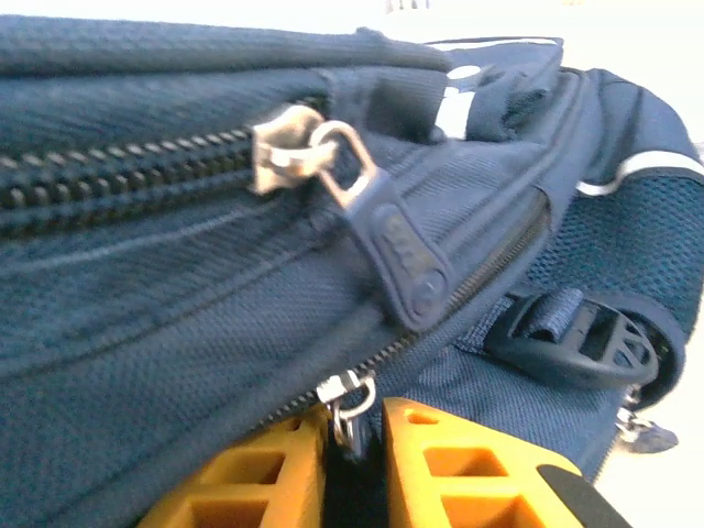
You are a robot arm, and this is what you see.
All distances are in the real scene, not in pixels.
dist the spot at (323, 399) to the spot at (295, 334)	1.3 cm
lens-to-spot at (323, 399) distance	7.6 cm
true distance the spot at (381, 265) to the spot at (215, 422)	3.6 cm
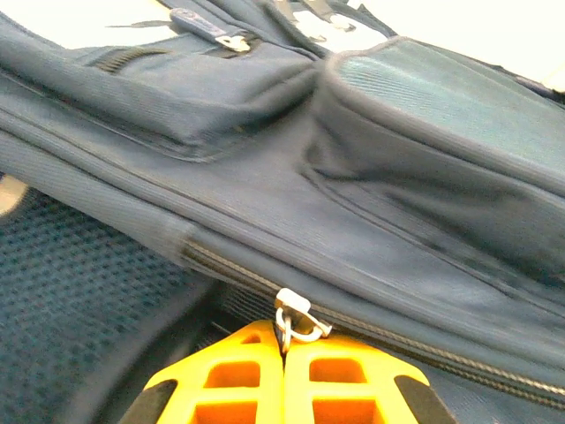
dist the spot at (452, 331) to the spot at (379, 374)	3.0 cm
lens-to-spot at (452, 331) distance	8.3 cm
true distance the spot at (296, 362) to the spot at (342, 171)	6.5 cm
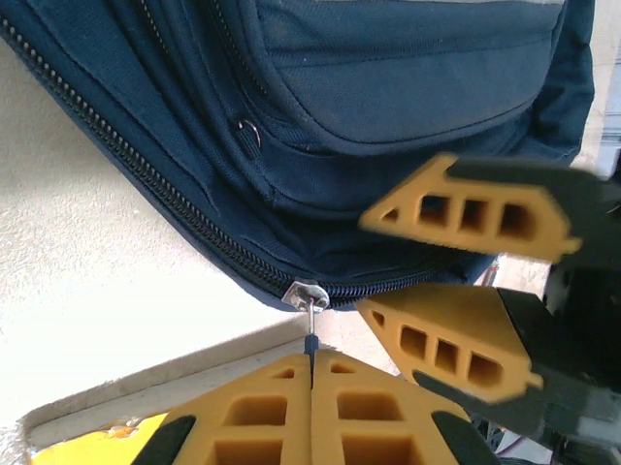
dist the spot at (139, 440) to the spot at (492, 192)	15.7 cm
lens-to-spot at (78, 61) distance	8.5 cm
true distance the spot at (92, 44) to the spot at (78, 61)	0.5 cm
